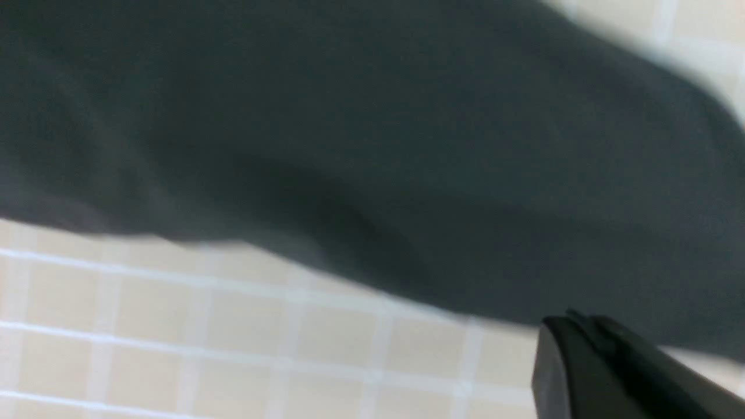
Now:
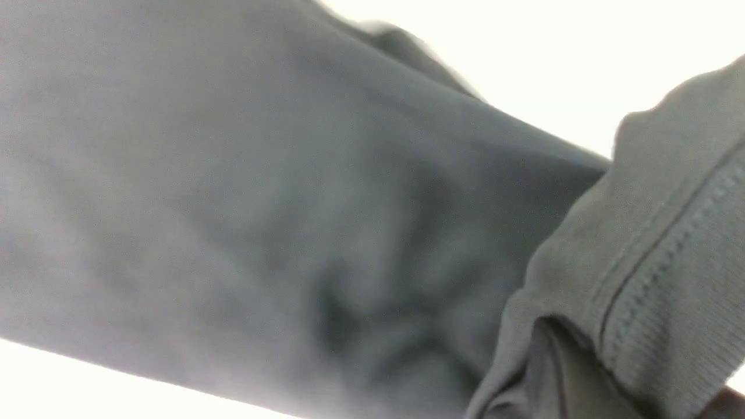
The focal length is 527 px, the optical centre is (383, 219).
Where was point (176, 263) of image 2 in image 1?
out of view
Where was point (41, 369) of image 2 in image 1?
out of view
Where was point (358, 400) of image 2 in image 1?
out of view
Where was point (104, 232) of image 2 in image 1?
out of view
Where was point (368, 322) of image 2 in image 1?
out of view
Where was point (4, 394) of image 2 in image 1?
out of view
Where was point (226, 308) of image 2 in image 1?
out of view
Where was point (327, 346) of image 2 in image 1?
out of view
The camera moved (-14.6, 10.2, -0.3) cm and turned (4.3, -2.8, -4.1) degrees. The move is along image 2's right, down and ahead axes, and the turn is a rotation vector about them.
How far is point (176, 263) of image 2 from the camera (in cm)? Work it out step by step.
Same point in image 1: out of view, so can't triangulate
Depth by eye: about 29.5 cm
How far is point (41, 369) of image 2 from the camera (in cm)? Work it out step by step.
Same point in image 1: out of view, so can't triangulate
Depth by eye: about 30.8 cm
